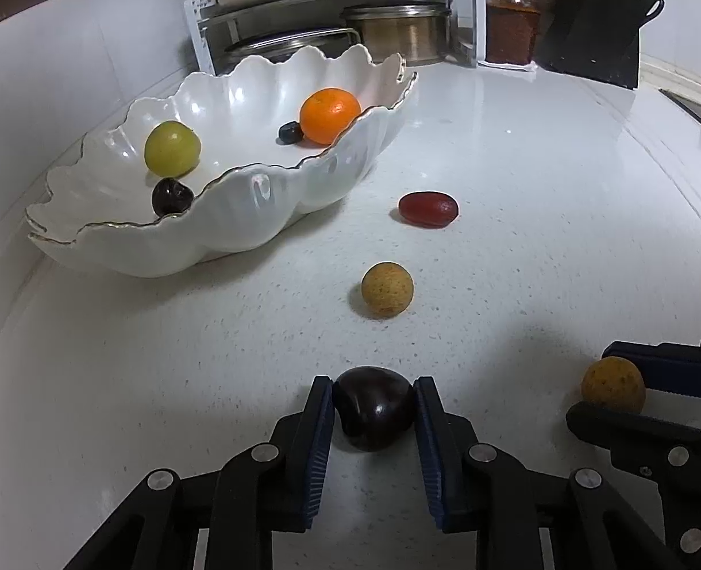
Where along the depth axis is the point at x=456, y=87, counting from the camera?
~35.1 cm
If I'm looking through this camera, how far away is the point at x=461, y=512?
~6.0 cm
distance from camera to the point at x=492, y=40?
~39.4 cm
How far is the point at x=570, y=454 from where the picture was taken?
~9.9 cm
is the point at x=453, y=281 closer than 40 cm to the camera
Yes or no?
yes
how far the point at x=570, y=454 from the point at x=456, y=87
~38.7 cm
